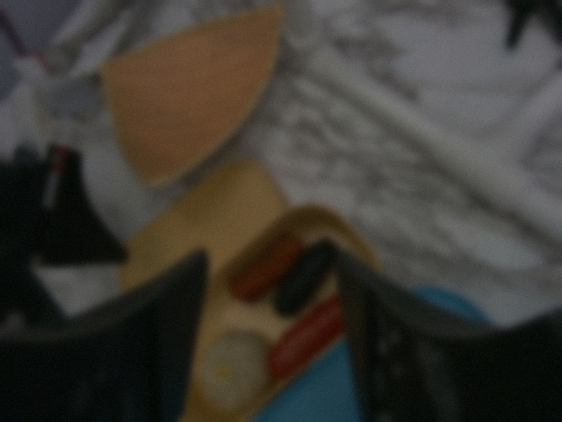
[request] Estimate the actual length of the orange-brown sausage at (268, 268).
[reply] 0.071 m
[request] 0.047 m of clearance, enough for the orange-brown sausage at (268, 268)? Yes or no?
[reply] Yes
